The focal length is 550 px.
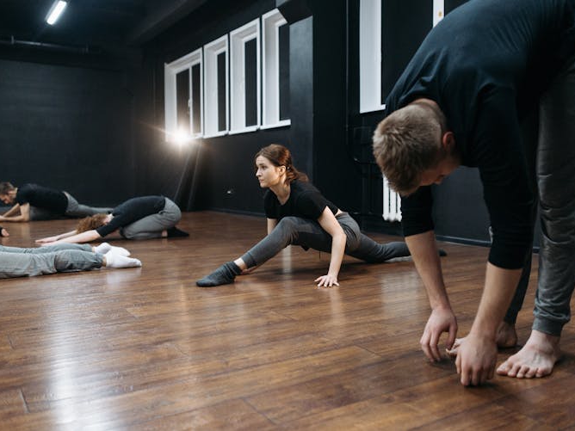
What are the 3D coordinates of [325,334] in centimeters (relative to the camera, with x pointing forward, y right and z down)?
(188, 13, 41)

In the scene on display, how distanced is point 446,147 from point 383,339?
0.89 m

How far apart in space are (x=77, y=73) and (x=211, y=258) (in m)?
7.61

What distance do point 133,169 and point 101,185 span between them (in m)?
0.68

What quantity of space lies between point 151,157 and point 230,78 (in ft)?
10.1

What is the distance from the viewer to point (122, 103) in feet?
34.0

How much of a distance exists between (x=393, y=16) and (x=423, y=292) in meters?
3.49

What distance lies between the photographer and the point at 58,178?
9815mm

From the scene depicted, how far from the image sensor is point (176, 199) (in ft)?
27.9

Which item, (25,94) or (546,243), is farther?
(25,94)

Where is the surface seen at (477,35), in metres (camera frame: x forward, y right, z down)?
(1.14, 0.40, -0.38)

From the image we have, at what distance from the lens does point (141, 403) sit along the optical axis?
4.28 feet

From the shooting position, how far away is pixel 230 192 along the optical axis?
26.3 ft

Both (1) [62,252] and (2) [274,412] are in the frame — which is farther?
(1) [62,252]

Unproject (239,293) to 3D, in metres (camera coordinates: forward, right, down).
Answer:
(2.57, -0.22, 0.37)

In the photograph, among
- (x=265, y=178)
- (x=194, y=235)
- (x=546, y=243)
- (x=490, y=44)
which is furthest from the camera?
(x=194, y=235)

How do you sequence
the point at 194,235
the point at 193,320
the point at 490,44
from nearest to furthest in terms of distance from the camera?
the point at 490,44 < the point at 193,320 < the point at 194,235

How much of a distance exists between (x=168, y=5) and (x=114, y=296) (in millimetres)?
6749

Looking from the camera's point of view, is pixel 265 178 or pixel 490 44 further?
pixel 265 178

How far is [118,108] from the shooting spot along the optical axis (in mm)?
10325

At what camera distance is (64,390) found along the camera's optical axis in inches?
55.2

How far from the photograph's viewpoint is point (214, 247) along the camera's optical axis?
14.2 ft

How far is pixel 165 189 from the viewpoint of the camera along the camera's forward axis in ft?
29.7
